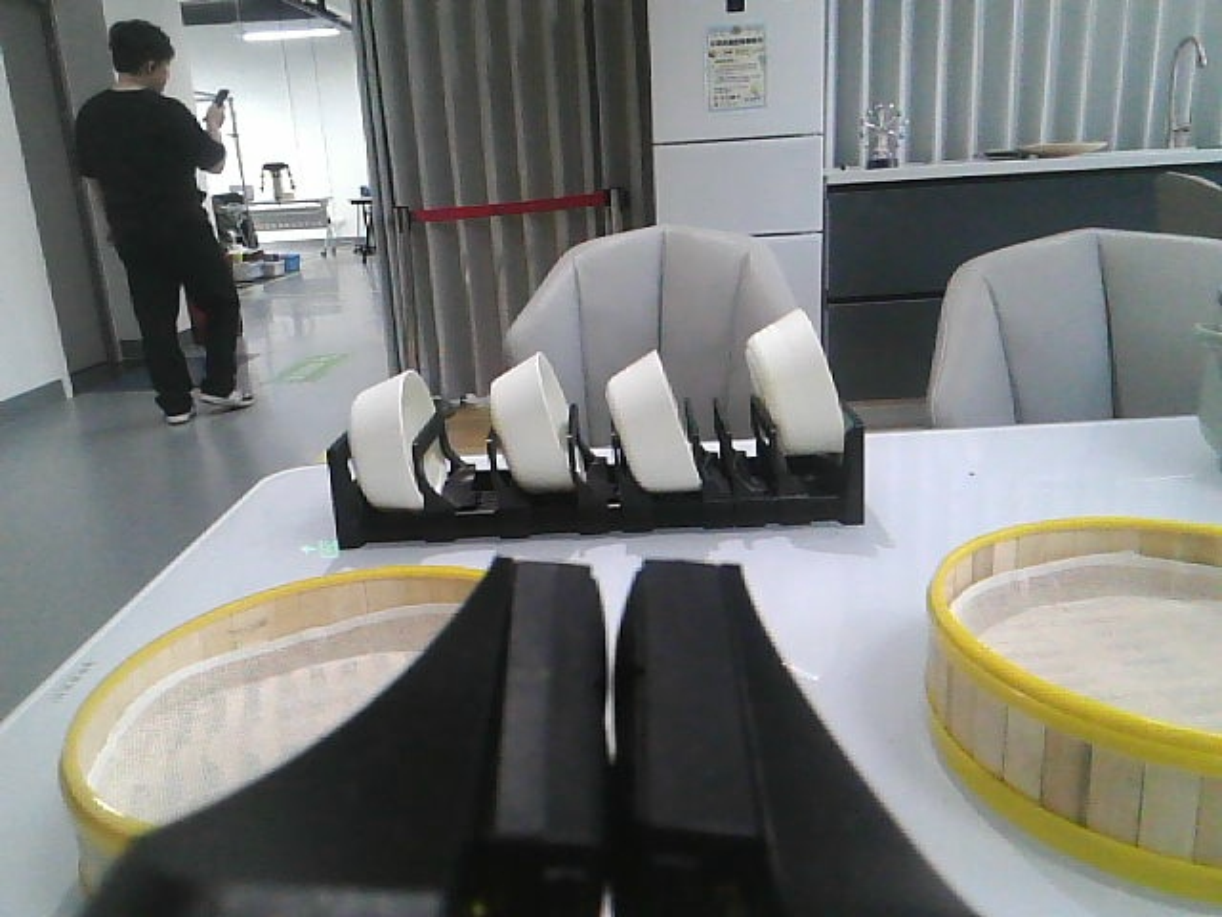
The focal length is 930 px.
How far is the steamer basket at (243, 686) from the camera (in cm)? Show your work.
Real size ≈ 20.7 cm
Edges: (67, 802), (419, 567)
Size in pixels = sqrt((419 - 67)^2 + (802 - 567)^2) = 423 px
Depth = focal length * real size / size in pixels = 930 * 20.7 / 423 = 45.5 cm
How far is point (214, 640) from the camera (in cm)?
48.1
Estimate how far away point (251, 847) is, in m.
0.063
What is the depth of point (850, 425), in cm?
69.5
